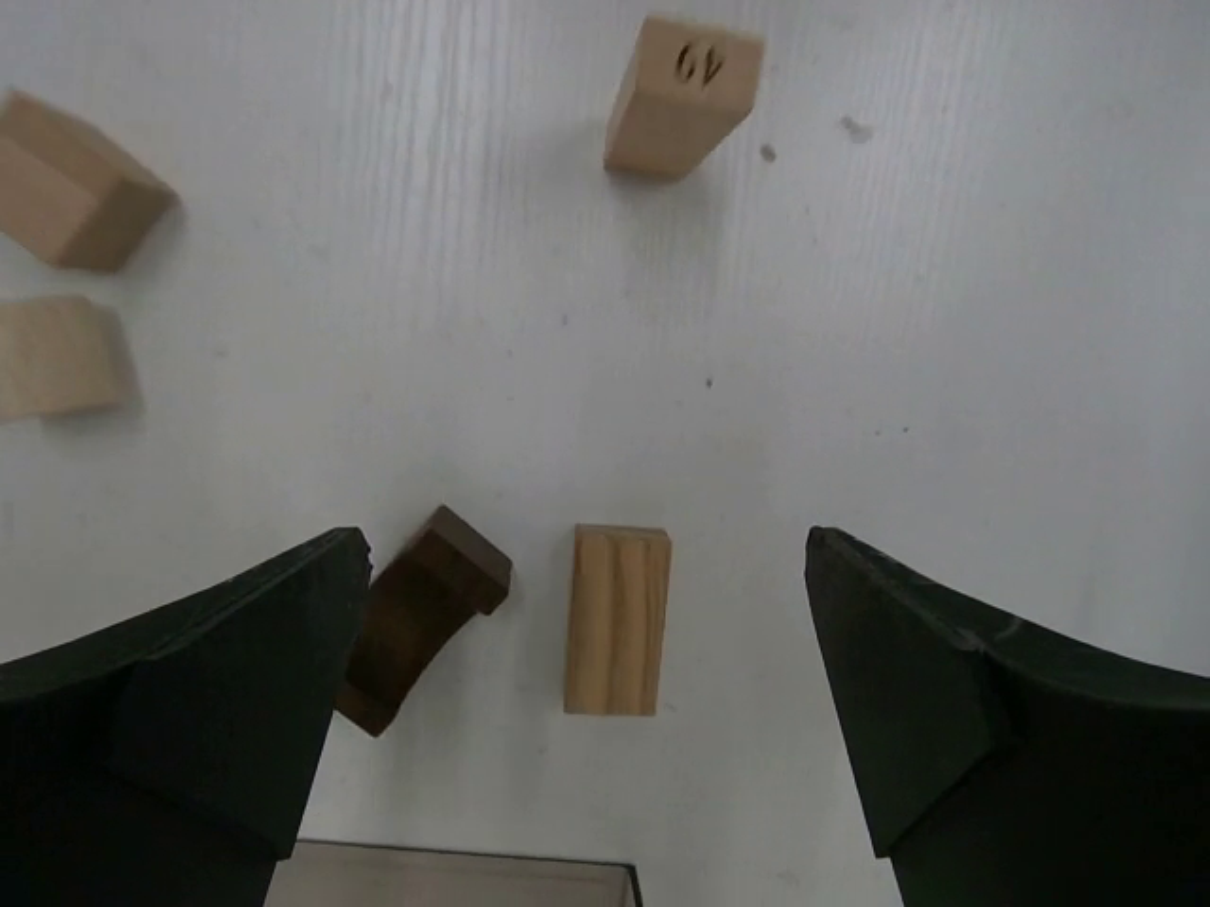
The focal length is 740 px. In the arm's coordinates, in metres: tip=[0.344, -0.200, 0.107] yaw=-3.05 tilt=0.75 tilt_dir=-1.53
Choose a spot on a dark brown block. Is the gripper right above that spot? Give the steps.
Dark brown block: pixel (450, 577)
Going straight down, the gripper lands at: (578, 478)
Error right in the image ~ -0.036 m
Error up in the image ~ -0.023 m
Image right, in the arm's axes = (cos(yaw), sin(yaw)) = (cos(-3.05), sin(-3.05)) = (-0.996, -0.091)
Image up, in the arm's axes = (-sin(yaw), cos(yaw)) = (0.091, -0.996)
Move = error right * image right + error up * image up = -0.036 * (-0.996, -0.091) + (-0.023) * (0.091, -0.996) = (0.034, 0.026) m
New position = tip + move = (0.344, -0.200) + (0.034, 0.026) = (0.378, -0.174) m
Length of the move = sqrt(0.034**2 + 0.026**2) = 0.043 m
Lined up (within 0.02 m)? 0.043 >= 0.02, so no
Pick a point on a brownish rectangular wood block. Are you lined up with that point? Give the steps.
Brownish rectangular wood block: pixel (624, 565)
Going straight down, the gripper lands at: (578, 478)
Error right in the image ~ 0.014 m
Error up in the image ~ -0.025 m
Image right, in the arm's axes = (cos(yaw), sin(yaw)) = (cos(-3.05), sin(-3.05)) = (-0.996, -0.091)
Image up, in the arm's axes = (-sin(yaw), cos(yaw)) = (0.091, -0.996)
Move = error right * image right + error up * image up = 0.014 * (-0.996, -0.091) + (-0.025) * (0.091, -0.996) = (-0.016, 0.024) m
New position = tip + move = (0.344, -0.200) + (-0.016, 0.024) = (0.328, -0.176) m
Length of the move = sqrt((-0.016)**2 + 0.024**2) = 0.029 m
Lined up (within 0.02 m)? 0.029 >= 0.02, so no
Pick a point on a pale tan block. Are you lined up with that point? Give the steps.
Pale tan block: pixel (61, 369)
Going straight down, the gripper lands at: (578, 478)
Error right in the image ~ -0.136 m
Error up in the image ~ 0.037 m
Image right, in the arm's axes = (cos(yaw), sin(yaw)) = (cos(-3.05), sin(-3.05)) = (-0.996, -0.091)
Image up, in the arm's axes = (-sin(yaw), cos(yaw)) = (0.091, -0.996)
Move = error right * image right + error up * image up = -0.136 * (-0.996, -0.091) + 0.037 * (0.091, -0.996) = (0.139, -0.024) m
New position = tip + move = (0.344, -0.200) + (0.139, -0.024) = (0.483, -0.224) m
Length of the move = sqrt(0.139**2 + (-0.024)**2) = 0.141 m
Lined up (within 0.02 m)? 0.141 >= 0.02, so no
